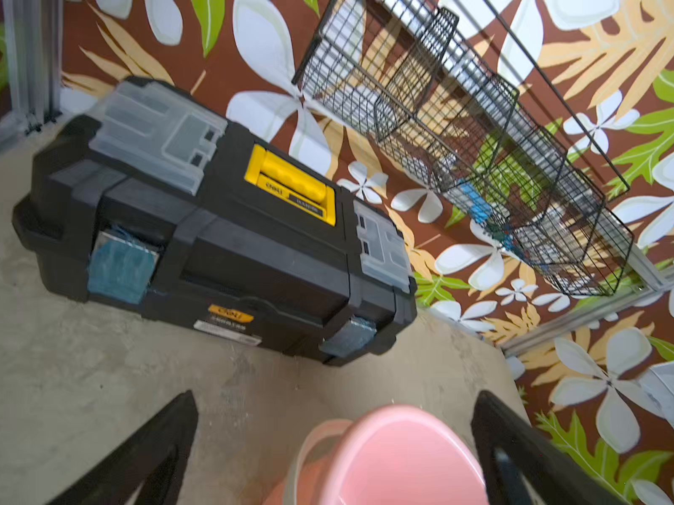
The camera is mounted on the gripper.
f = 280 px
Operator: Along the gripper's pointing direction, how far is the fingertip plane from the black-and-yellow toolbox at (173,221)? (Unit: meters) Roughly is fine.
Robot: 0.16 m.
Operator: Where is the black-and-yellow toolbox at (173,221) left-right relative to the gripper fingers, and how far? (Unit: meters) Roughly is fine.
Robot: Left by 0.14 m.
Operator: Which way is the bucket at (400,458) from the fingertips, left or right, and how far? (Unit: meters) Roughly is fine.
Robot: Right by 0.06 m.
